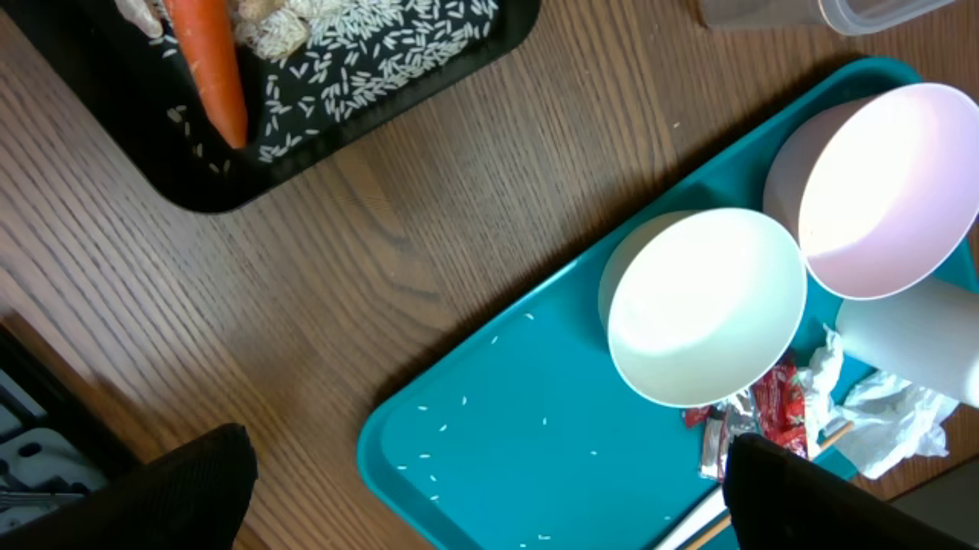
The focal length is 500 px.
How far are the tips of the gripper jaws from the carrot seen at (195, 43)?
Distance is 0.209 m.
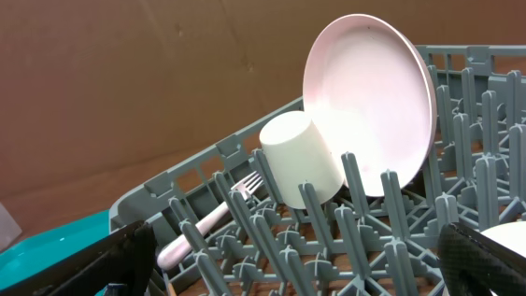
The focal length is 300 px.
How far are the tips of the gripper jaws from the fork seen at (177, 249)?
Distance is 0.299 m.
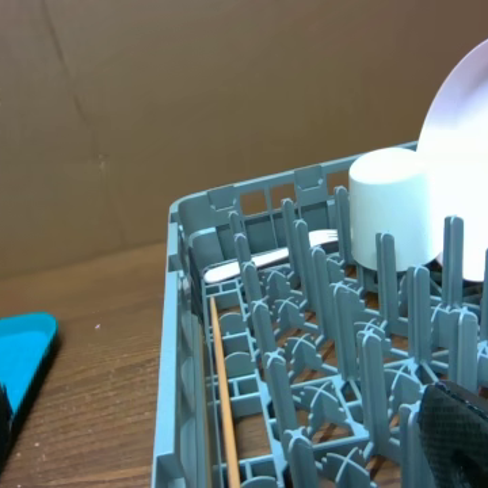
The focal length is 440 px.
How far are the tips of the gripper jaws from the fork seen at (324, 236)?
Distance is 0.412 m.
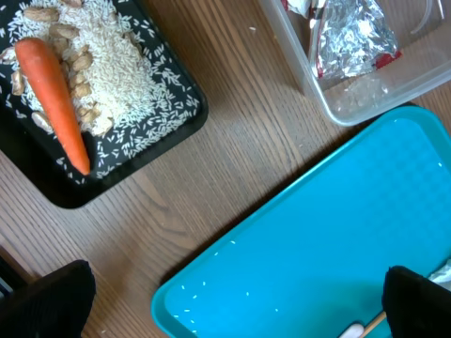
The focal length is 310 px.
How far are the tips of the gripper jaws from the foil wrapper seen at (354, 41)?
Distance is 0.265 m.
